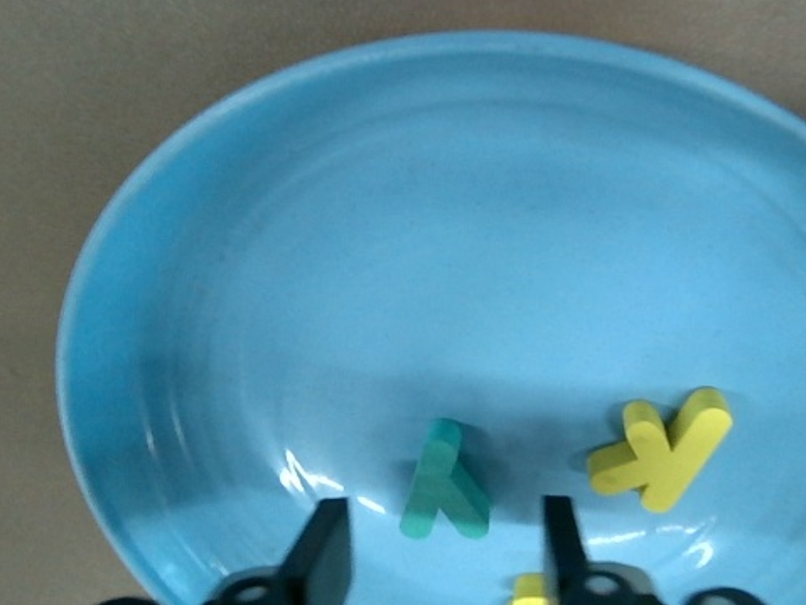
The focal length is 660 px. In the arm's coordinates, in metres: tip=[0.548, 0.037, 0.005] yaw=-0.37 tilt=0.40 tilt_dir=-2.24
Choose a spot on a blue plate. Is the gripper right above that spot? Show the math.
Blue plate: pixel (451, 245)
Going straight down, the gripper lands at: (447, 528)
Error right in the picture ≈ 0.003 m
Error up in the picture ≈ 0.074 m
Picture right, in the arm's axes = (cos(yaw), sin(yaw)) = (cos(-0.37), sin(-0.37)) = (0.932, -0.362)
Picture up, in the arm's axes = (-sin(yaw), cos(yaw)) = (0.362, 0.932)
Move = error right * picture right + error up * picture up = 0.003 * (0.932, -0.362) + 0.074 * (0.362, 0.932) = (0.030, 0.068) m
Target = tip + move = (0.548, 0.037) + (0.030, 0.068) = (0.578, 0.105) m
Length of the move = sqrt(0.030^2 + 0.068^2) = 0.074 m
Lined up (within 0.02 m)? 0.074 >= 0.02, so no
